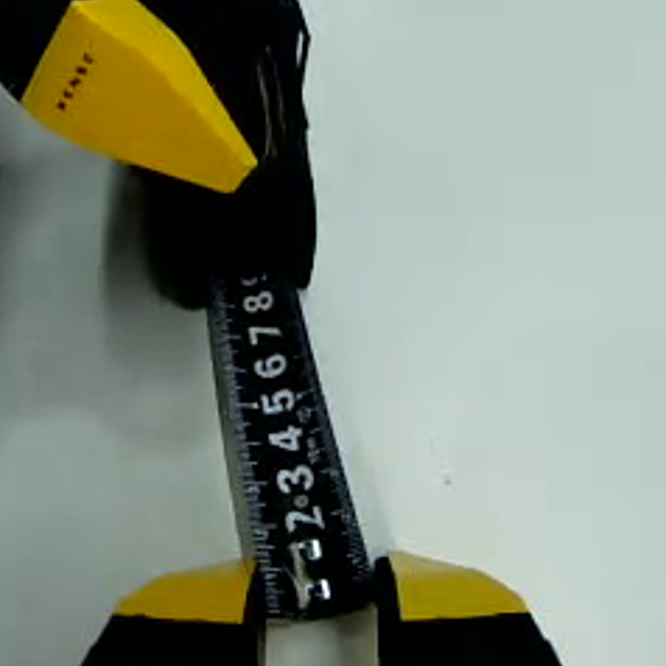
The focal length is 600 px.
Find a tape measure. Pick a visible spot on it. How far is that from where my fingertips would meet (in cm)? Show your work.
Where the fingertips would meet: at (320, 552), depth ≈ 12.5 cm
Tape measure: at (295, 505), depth ≈ 11.7 cm
Forward = object depth - fingertip depth = 11.7 - 12.5 = -0.8 cm
Right of the fingertips ≈ -0.5 cm
Down from the fingertips ≈ -1.5 cm
Distance = √(forward² + right² + down²) = √((-0.8)² + (-0.5)² + (-1.5)²) = 1.8 cm
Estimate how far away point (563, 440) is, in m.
0.134
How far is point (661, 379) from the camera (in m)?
0.140
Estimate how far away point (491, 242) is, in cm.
17.3
